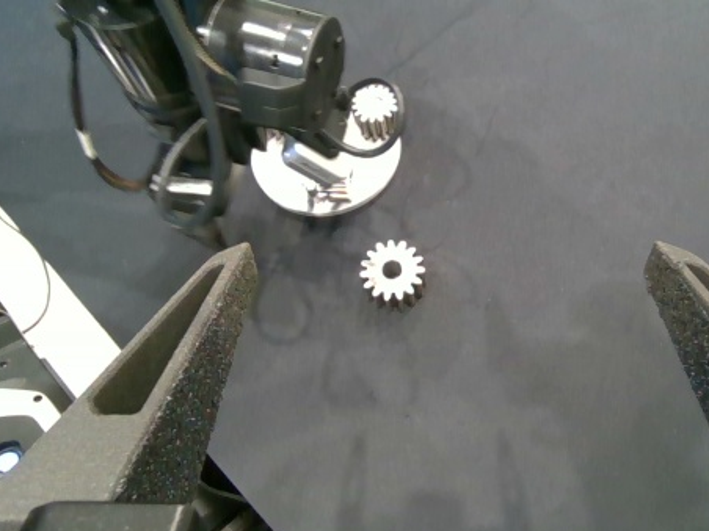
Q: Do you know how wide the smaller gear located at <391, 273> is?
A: about 0.050 meters
